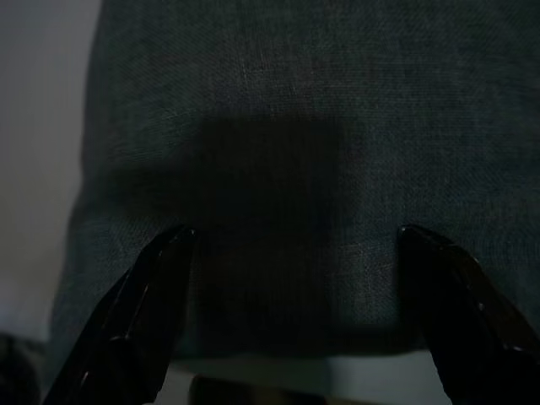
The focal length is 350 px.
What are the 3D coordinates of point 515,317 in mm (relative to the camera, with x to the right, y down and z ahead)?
(49, 23, 68)

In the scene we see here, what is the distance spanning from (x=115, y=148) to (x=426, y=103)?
0.099 m

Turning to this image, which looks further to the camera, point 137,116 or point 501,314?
point 137,116

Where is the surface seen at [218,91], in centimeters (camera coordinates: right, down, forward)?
(-1.7, -3.4, 10.7)

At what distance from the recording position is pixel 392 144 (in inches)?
4.02

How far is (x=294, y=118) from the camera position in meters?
0.102

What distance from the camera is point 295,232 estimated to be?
0.350 feet

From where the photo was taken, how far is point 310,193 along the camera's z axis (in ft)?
0.343

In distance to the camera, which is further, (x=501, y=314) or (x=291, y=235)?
(x=291, y=235)

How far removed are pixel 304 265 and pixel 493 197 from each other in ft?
0.201

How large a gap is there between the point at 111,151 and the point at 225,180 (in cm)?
4.2

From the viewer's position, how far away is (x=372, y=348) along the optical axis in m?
0.105

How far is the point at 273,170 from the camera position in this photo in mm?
105

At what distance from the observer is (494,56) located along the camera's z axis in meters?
0.107

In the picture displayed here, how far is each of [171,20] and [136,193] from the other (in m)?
0.058

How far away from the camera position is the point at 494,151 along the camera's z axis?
4.05 inches

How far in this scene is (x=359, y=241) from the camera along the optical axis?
10.6cm

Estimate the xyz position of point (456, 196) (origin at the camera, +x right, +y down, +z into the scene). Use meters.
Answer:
(0.056, -0.002, 0.103)

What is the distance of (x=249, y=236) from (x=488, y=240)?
74mm

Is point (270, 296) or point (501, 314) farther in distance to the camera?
point (270, 296)

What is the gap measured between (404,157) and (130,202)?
0.087 metres
